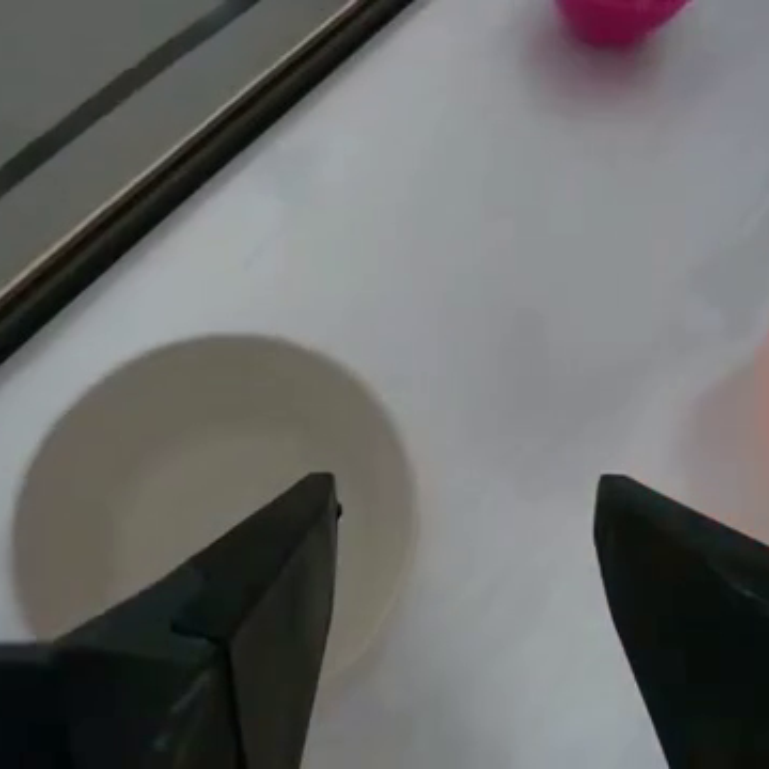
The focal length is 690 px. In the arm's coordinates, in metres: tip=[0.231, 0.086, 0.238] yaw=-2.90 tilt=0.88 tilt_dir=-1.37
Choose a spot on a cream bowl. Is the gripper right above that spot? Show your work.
Cream bowl: at (210, 503)
Spot straight below the gripper: (414, 702)
Offset right in the image ~ -0.109 m
Offset up in the image ~ 0.096 m
Image right, in the arm's axes = (cos(yaw), sin(yaw)) = (cos(-2.90), sin(-2.90)) = (-0.971, -0.239)
Image up, in the arm's axes = (-sin(yaw), cos(yaw)) = (0.239, -0.971)
Move = offset right * image right + offset up * image up = -0.109 * (-0.971, -0.239) + 0.096 * (0.239, -0.971) = (0.129, -0.067) m
Goal = tip + move = (0.231, 0.086) + (0.129, -0.067) = (0.360, 0.019) m
Length of the move = sqrt(0.129**2 + (-0.067)**2) = 0.145 m
Lined up (within 0.02 m)? 0.145 >= 0.02, so no
